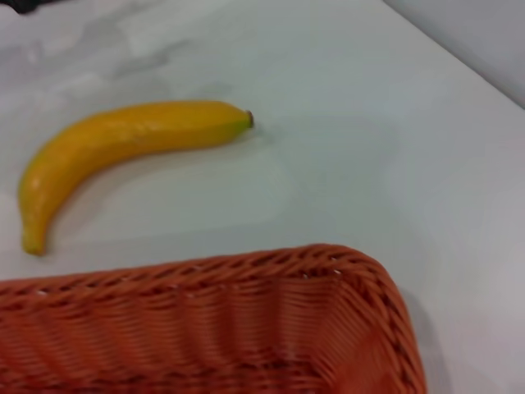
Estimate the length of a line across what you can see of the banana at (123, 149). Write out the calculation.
Real span ≈ 15.3 cm
Edges: (20, 211), (206, 100)
Span in pixels = √((206 − 20)² + (211 − 100)²) = 217 px
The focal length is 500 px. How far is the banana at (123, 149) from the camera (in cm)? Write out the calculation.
Distance = focal length × real span / span in pixels = 500 × 15.3 / 217 = 35.3 cm
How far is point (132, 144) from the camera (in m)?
0.370
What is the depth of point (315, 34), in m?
0.450
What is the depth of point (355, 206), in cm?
36.2
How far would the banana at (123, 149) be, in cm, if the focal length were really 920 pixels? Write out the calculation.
Distance = focal length × real span / span in pixels = 920 × 15.3 / 217 = 64.9 cm
